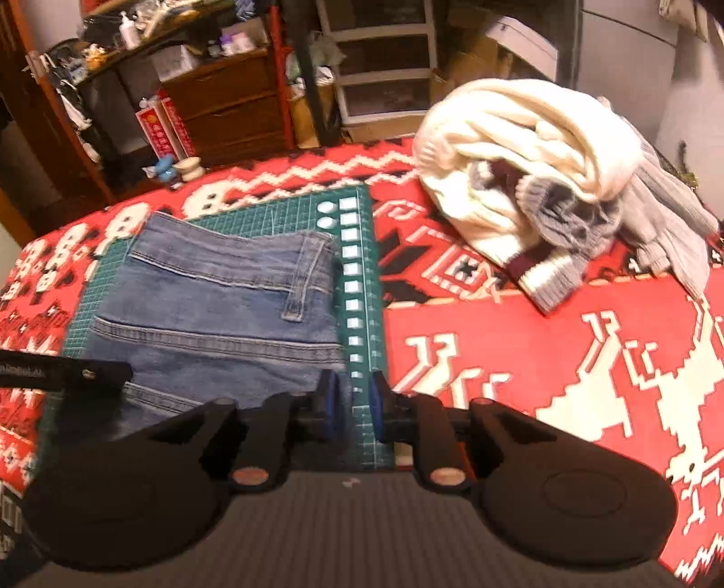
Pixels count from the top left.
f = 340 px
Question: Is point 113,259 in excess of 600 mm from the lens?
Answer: nope

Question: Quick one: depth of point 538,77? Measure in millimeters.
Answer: 885 mm from the camera.

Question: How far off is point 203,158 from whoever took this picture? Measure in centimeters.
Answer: That's 137 cm.

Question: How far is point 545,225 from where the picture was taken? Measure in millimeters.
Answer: Looks like 168 mm.

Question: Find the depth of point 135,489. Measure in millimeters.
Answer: Estimated at 43 mm.

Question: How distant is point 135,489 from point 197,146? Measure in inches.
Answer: The distance is about 64 in.

